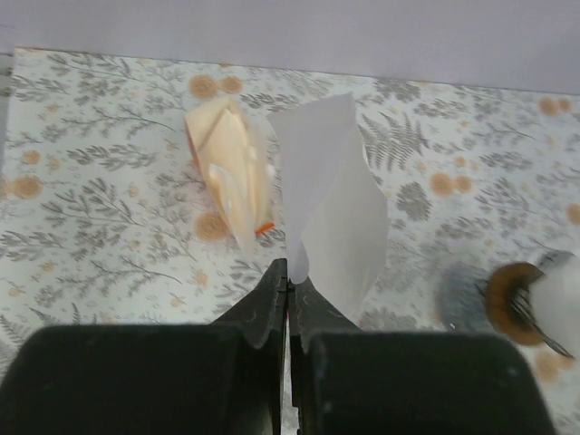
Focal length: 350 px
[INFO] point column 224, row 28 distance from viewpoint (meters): 0.448
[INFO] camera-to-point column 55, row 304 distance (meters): 0.404
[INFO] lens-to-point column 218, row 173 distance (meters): 0.368
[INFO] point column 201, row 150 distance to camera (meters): 0.365
